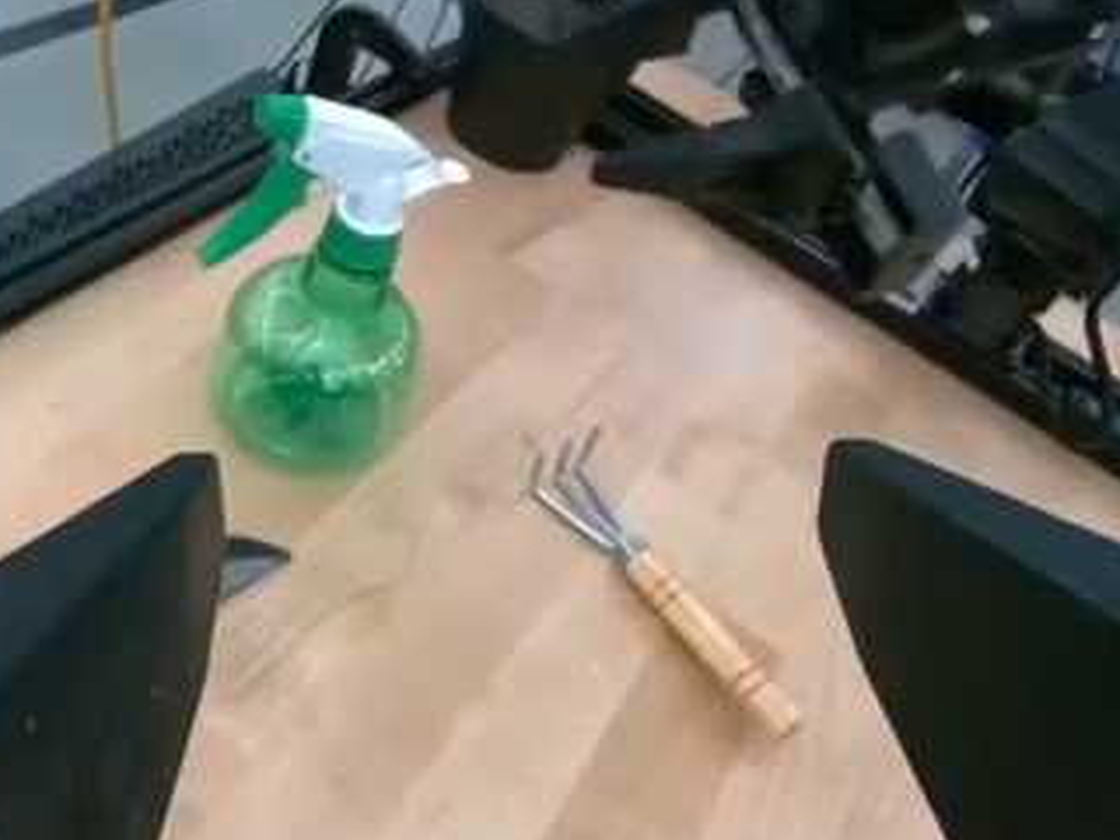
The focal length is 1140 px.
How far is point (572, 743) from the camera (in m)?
0.434
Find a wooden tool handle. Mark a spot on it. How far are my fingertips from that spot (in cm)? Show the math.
Where the fingertips would meet: pixel (516, 486), depth ≈ 11.0 cm
Wooden tool handle: pixel (670, 596), depth ≈ 48.8 cm
Forward = object depth - fingertip depth = 48.8 - 11.0 = 37.8 cm
Right of the fingertips ≈ 10.2 cm
Down from the fingertips ≈ 11.4 cm
Distance = sqrt(forward^2 + right^2 + down^2) = sqrt(37.8^2 + 10.2^2 + 11.4^2) = 40.8 cm
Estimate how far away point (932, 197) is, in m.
0.357
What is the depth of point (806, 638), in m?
0.508
